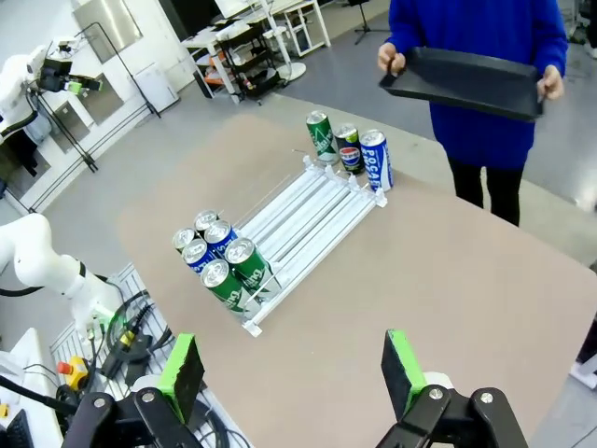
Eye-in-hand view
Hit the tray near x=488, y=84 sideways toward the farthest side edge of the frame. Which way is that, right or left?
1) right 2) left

2

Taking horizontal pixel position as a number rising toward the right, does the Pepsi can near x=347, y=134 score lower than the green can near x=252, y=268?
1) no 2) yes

1

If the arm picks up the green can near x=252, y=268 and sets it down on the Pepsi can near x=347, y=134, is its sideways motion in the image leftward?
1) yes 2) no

2

